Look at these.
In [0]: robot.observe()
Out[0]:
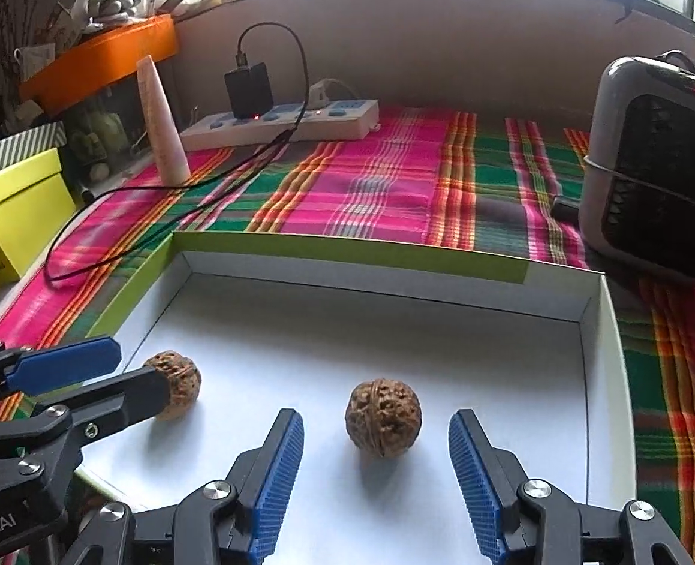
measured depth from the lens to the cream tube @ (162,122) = 314 mm.
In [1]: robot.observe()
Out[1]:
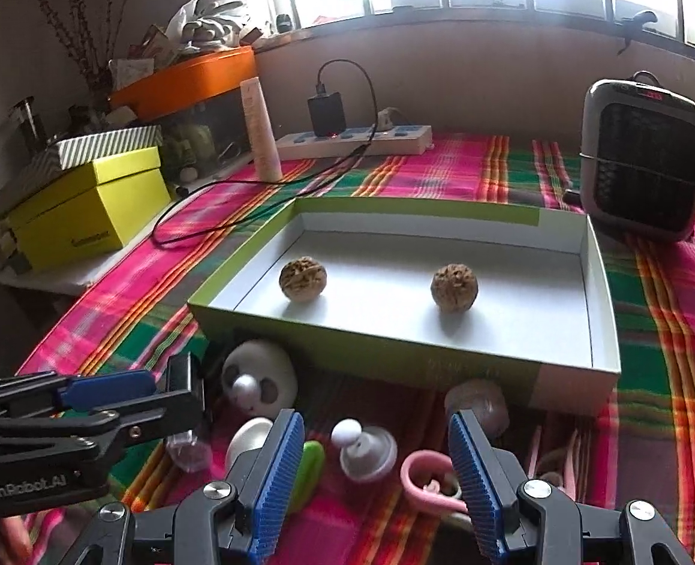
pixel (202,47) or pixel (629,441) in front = Pixel (629,441).
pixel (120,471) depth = 166 mm.
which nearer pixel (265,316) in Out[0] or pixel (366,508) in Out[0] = Pixel (366,508) in Out[0].
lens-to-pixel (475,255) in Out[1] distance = 258 mm.
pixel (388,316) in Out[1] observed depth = 224 mm.
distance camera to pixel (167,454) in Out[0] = 140 mm.
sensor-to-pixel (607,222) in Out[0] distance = 177 mm.
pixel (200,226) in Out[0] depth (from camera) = 280 mm.
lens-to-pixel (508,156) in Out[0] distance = 315 mm.
